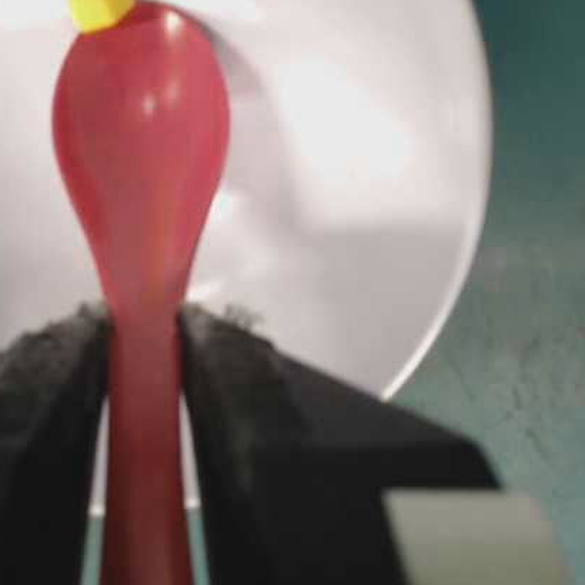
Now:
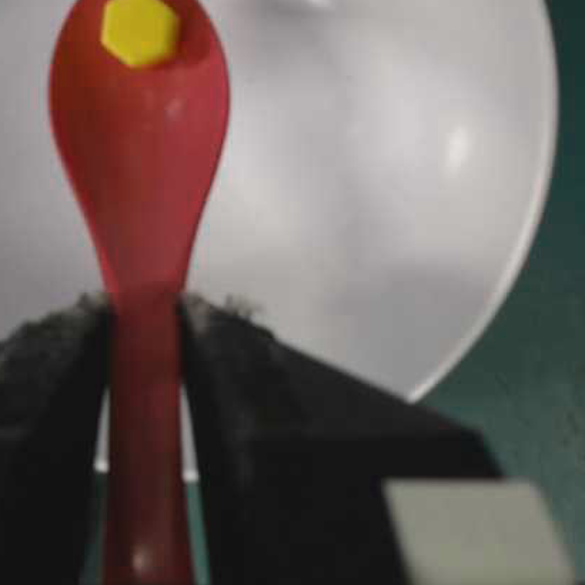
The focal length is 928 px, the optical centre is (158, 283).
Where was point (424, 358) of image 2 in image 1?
[368, 363]
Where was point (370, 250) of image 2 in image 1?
[322, 215]
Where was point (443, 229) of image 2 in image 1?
[398, 218]
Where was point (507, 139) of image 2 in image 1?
[473, 146]
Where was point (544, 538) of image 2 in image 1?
on the gripper
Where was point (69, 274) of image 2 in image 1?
out of view
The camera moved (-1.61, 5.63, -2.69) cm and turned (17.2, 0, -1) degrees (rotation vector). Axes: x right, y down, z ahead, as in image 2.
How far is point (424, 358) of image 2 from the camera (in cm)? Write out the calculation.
Same point in image 1: (368, 363)
Lens distortion: small
With the camera's turn undone = (368, 363) rotated by (-17.2, 0, 1) degrees = (380, 664)
Disparity in y = 664 − 358 = 306 px
Pixels from centre = 664 − 283 = 381 px
Depth = (focal length × move down − pixels from centre × move ahead) ÷ disparity = (928 × 5.63 − 381 × (-2.69)) ÷ 306 = (5224.64 − (-1024.89)) ÷ 306 = 6249.53 ÷ 306 = 20.4 cm
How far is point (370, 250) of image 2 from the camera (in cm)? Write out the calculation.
Same point in image 1: (322, 215)
Lens distortion: small
With the camera's turn undone = (322, 215) rotated by (-17.2, 0, 1) degrees = (325, 500)
Disparity in y = 500 − 250 = 250 px
Pixels from centre = 500 − 283 = 217 px
Depth = (focal length × move down − pixels from centre × move ahead) ÷ disparity = (928 × 5.63 − 217 × (-2.69)) ÷ 250 = (5224.64 − (-583.73)) ÷ 250 = 5808.37 ÷ 250 = 23.2 cm
